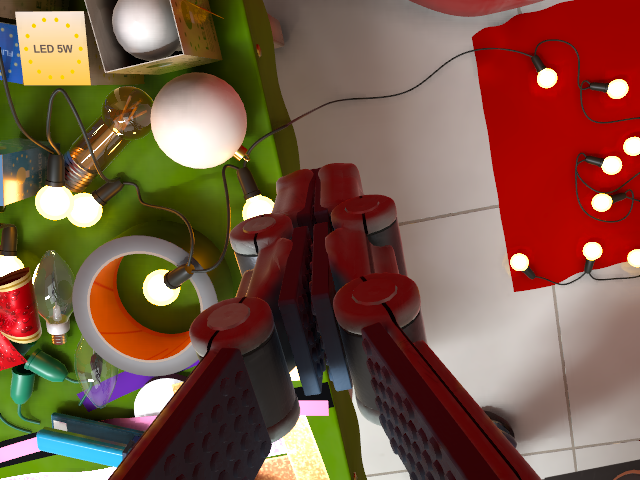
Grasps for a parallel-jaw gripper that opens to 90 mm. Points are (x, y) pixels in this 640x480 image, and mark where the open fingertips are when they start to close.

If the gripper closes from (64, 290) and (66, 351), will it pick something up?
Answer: Yes

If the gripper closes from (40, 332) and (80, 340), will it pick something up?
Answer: No

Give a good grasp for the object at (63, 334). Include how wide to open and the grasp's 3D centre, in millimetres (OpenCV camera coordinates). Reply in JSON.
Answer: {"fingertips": [[43, 315], [83, 326]], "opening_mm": 32, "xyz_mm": [-199, 63, 467]}

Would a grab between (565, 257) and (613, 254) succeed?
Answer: Yes

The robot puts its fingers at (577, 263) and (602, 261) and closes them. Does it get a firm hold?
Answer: Yes

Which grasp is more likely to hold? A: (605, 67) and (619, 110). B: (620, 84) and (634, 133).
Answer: A

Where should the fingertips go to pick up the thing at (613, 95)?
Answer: [[602, 64], [615, 114]]

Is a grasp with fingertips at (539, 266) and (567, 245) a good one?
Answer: No

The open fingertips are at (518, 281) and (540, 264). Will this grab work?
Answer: Yes

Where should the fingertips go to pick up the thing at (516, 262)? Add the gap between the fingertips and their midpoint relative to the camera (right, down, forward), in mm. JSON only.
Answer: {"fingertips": [[506, 273], [533, 251]], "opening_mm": 47, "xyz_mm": [284, 32, 855]}

